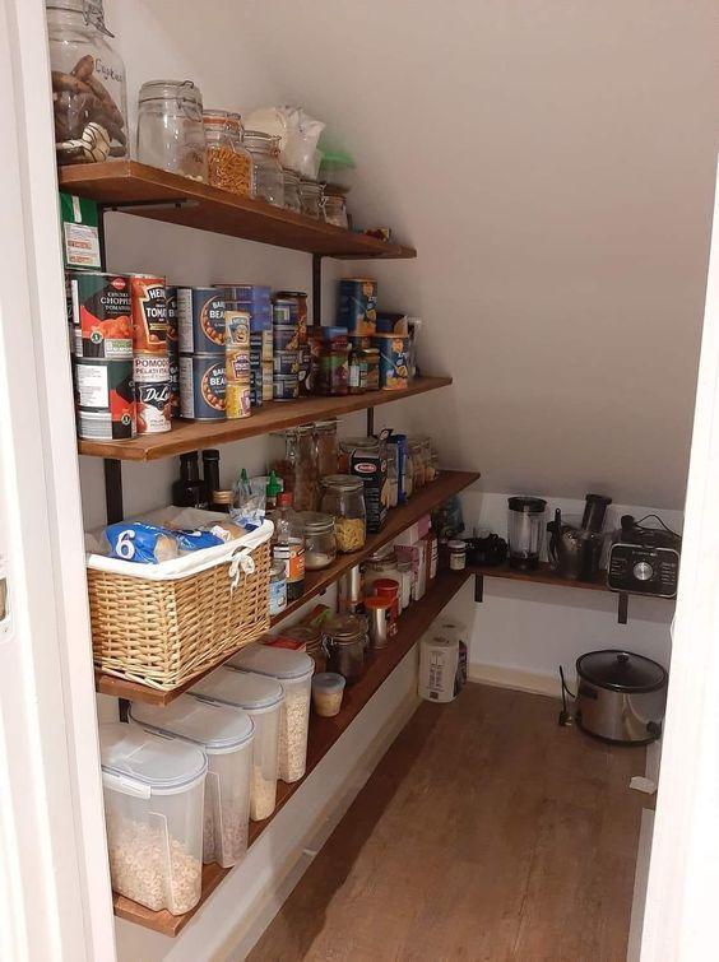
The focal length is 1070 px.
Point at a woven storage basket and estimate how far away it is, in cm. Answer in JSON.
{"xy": [176, 621], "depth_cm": 146.1}
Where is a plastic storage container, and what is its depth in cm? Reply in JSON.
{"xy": [153, 817], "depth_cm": 155.4}
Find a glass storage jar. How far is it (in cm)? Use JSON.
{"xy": [172, 128], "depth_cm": 151.3}
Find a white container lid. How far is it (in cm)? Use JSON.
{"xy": [196, 723], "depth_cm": 168.9}
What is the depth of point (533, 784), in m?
2.64
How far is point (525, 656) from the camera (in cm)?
321.7
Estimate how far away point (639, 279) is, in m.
2.16
